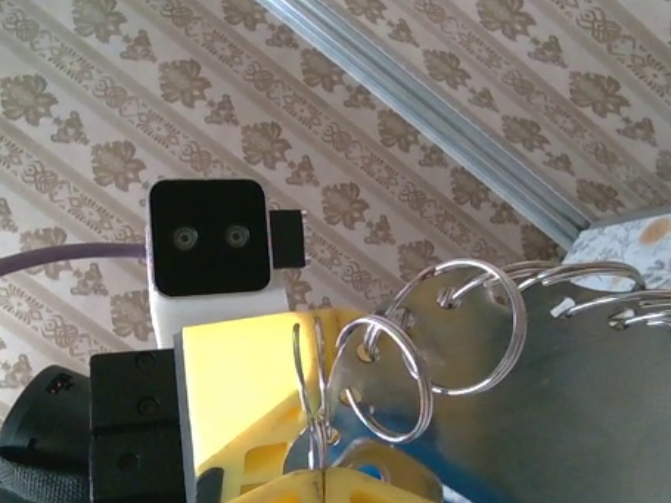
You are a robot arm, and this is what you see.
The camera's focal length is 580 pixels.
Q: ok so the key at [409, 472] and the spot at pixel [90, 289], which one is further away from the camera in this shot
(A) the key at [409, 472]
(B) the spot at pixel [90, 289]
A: (B)
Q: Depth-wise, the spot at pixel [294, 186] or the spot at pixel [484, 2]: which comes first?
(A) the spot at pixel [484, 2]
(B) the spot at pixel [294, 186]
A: (A)
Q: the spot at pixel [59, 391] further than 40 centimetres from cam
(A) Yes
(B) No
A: (B)
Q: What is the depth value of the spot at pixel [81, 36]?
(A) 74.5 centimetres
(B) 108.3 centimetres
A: (A)
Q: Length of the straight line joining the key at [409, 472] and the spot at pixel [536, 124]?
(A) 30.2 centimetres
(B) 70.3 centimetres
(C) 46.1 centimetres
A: (B)
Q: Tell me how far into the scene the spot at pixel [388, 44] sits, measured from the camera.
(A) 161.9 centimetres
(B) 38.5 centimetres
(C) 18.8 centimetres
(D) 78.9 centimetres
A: (D)
